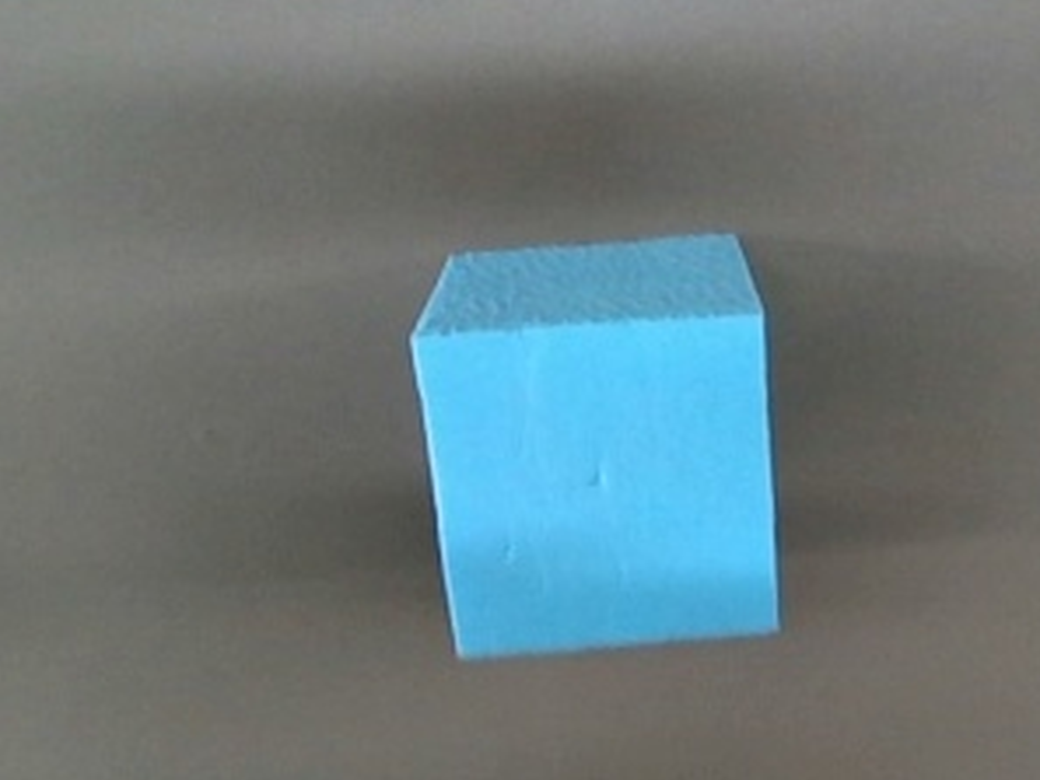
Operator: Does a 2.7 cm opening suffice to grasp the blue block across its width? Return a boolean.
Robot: False
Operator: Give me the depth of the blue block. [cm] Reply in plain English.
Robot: Somewhere near 23.8 cm.
